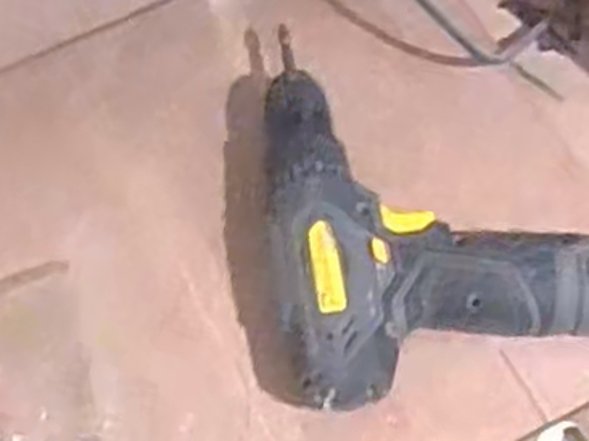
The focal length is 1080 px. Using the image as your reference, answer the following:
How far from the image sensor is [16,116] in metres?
0.635

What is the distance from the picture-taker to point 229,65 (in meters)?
0.651

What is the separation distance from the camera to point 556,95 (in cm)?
64.9

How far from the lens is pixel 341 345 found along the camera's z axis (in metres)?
0.520

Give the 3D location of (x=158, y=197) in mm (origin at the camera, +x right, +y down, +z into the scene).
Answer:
(-76, -13, 607)

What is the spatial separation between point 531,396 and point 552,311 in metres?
0.048

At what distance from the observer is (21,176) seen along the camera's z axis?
615mm

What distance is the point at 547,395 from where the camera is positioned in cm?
55.0

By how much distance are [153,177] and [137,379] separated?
12.0cm

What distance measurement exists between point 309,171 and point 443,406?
0.139 meters

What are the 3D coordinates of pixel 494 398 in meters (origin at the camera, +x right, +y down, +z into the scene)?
(0.103, 0.091, 0.550)

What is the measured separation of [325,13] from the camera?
26.32 inches

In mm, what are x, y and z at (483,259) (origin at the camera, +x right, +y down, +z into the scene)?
(94, 20, 538)

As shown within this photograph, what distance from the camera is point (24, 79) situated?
65.3 cm

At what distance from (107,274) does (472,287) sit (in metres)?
0.195

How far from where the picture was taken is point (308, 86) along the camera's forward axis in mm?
597
